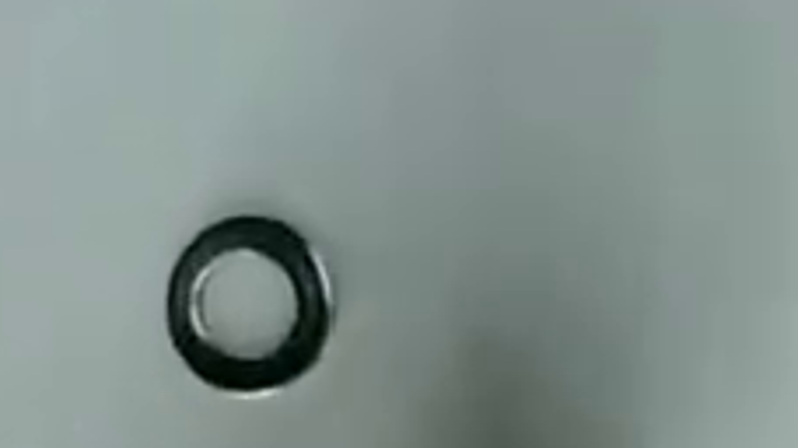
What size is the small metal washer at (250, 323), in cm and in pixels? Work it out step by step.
Actual size ≈ 3.5 cm
Opposite edges: (250, 218), (250, 393)
Size in the image = 393 − 218 = 175 px
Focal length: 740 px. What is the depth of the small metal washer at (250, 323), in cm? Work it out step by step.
Depth = focal length × actual size / size in the image = 740 × 3.5 / 175 = 14.8 cm
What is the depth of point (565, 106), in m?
0.149
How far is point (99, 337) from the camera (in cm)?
14.5
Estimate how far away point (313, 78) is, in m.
0.151
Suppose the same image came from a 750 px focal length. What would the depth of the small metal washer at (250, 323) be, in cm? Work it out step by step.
Depth = focal length × actual size / size in the image = 750 × 3.5 / 175 = 15.0 cm
